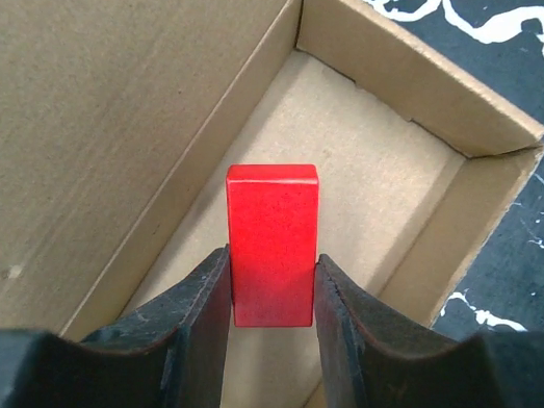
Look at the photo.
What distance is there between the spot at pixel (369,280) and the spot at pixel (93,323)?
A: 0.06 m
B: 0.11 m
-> B
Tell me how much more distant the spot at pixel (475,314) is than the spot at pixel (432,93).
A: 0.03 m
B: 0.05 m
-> A
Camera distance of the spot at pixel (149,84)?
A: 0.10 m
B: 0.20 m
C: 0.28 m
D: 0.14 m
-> A
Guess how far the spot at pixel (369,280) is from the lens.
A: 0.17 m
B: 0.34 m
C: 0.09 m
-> A
